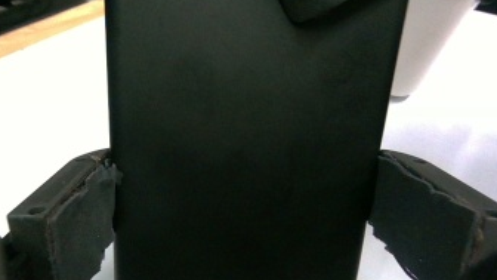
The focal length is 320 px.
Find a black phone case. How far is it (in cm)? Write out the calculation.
Pixel: (250, 88)
Endpoints: (113, 148), (377, 148)
Apparent size = 377 - 113 = 264 px
Real size: about 7.3 cm
Depth = focal length * real size / apparent size = 320 * 7.3 / 264 = 8.8 cm
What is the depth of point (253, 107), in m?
0.084
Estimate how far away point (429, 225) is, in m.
0.072
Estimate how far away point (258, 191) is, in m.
0.088
